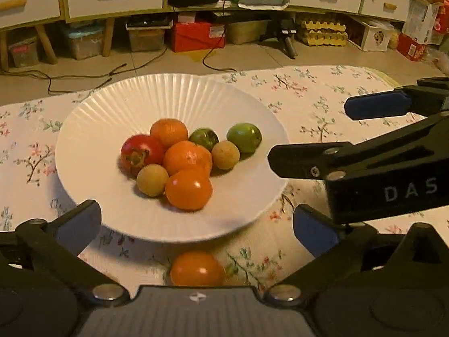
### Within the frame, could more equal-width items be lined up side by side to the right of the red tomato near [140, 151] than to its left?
yes

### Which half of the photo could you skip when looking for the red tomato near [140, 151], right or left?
right

